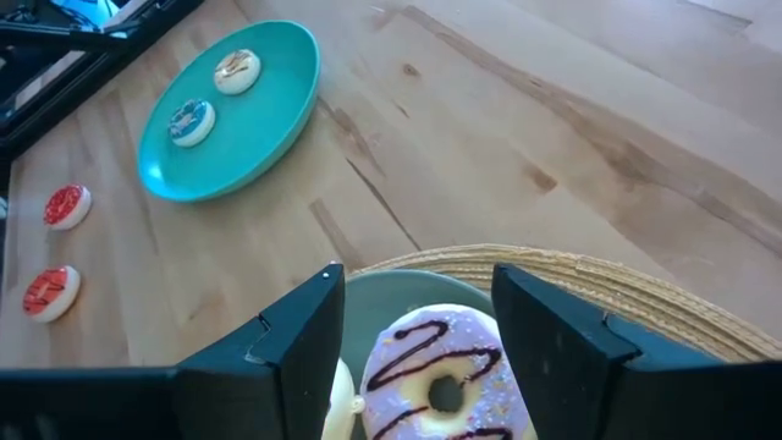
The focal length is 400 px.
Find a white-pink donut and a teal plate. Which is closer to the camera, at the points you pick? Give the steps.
White-pink donut: at (441, 342), depth ≈ 18.3 cm
Teal plate: at (188, 175), depth ≈ 35.9 cm
Compare the depths: 18.3 < 35.9
Closer: white-pink donut
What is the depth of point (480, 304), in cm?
19.9
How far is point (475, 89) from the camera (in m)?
0.285
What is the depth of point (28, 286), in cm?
38.7
